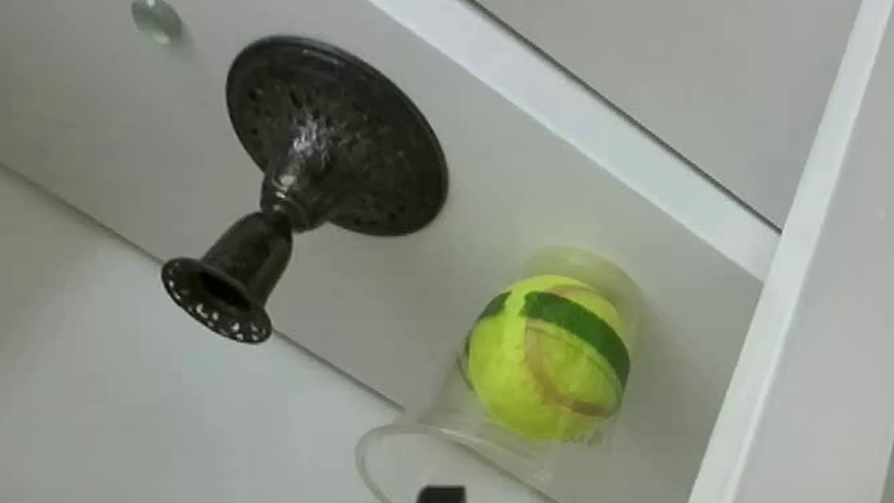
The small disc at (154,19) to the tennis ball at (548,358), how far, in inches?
It's about 7.4 inches.
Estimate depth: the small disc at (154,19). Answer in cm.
Approximately 35.4 centimetres.
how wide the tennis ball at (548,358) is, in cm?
6.1 centimetres wide.
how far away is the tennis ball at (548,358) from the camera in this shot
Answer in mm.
I'd estimate 343 millimetres.
